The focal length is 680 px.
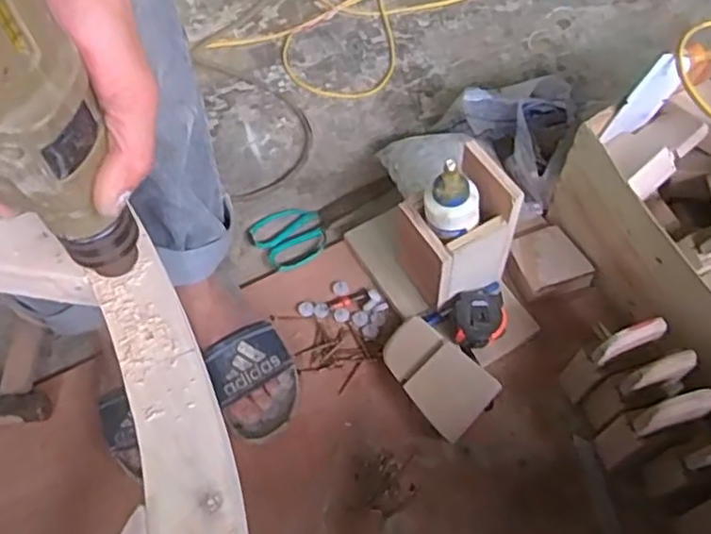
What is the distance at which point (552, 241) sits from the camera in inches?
35.90

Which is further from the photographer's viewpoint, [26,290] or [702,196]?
[702,196]

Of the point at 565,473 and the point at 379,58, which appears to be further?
the point at 379,58

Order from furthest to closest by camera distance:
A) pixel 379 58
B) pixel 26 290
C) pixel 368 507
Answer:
pixel 379 58
pixel 368 507
pixel 26 290

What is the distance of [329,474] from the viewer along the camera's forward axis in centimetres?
79.4

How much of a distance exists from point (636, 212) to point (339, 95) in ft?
1.838

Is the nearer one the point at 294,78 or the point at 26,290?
the point at 26,290

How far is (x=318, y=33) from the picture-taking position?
122.1 centimetres

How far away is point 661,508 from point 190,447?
0.604 metres

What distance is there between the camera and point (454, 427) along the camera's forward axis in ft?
2.564

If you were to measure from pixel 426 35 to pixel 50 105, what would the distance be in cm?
102.9

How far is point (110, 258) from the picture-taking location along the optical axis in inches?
14.78

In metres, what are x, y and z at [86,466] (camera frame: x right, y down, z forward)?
(-0.321, 0.238, 0.810)

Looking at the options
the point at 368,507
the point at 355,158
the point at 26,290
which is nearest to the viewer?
the point at 26,290

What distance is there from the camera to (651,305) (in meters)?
0.794

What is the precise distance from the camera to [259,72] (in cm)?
118.2

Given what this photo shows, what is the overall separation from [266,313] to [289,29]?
1.940 ft

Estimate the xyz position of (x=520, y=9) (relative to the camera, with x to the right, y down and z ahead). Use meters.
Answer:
(0.299, -0.467, 1.235)

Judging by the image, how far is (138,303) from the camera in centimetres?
40.1

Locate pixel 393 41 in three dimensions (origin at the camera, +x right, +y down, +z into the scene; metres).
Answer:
(0.067, -0.397, 1.198)

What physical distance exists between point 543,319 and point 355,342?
0.813 ft

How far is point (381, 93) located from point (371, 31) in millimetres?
158

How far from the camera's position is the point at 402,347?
33.04 inches
